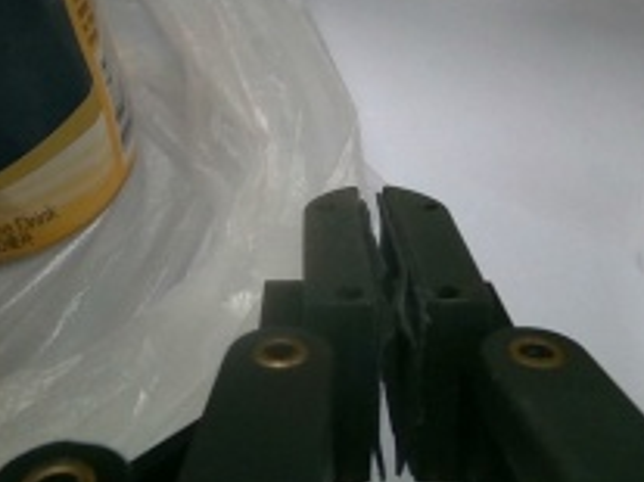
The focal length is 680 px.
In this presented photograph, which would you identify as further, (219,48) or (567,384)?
(219,48)

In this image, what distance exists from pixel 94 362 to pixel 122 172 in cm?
4.6

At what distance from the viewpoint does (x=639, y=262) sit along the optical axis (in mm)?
175

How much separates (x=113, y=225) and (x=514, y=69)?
13.1 centimetres

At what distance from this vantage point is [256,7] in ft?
0.646

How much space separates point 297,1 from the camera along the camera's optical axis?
207mm

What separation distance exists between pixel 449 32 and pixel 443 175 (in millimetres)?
59

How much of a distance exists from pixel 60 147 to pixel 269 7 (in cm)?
9.4

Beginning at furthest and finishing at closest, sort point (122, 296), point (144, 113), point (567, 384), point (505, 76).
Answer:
point (505, 76), point (144, 113), point (122, 296), point (567, 384)

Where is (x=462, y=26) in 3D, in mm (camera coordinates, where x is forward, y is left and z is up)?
(217, -45, 70)

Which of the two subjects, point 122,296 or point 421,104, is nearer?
point 122,296

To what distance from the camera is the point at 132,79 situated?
17.6cm

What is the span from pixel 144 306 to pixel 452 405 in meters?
0.079

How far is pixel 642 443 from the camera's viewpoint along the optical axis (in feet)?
0.191

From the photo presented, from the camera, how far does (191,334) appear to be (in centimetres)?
13.5

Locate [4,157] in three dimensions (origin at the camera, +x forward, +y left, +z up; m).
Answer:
(0.120, 0.058, 0.015)

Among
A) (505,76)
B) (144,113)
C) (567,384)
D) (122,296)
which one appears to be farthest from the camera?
(505,76)

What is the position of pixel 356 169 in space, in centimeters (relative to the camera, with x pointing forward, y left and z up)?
(17.6, -0.9, 1.9)

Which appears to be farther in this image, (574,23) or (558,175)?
(574,23)

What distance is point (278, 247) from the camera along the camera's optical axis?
15.7 centimetres

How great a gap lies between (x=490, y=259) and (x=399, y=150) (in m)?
0.039

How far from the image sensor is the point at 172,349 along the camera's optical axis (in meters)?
0.132

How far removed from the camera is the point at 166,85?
0.177 m
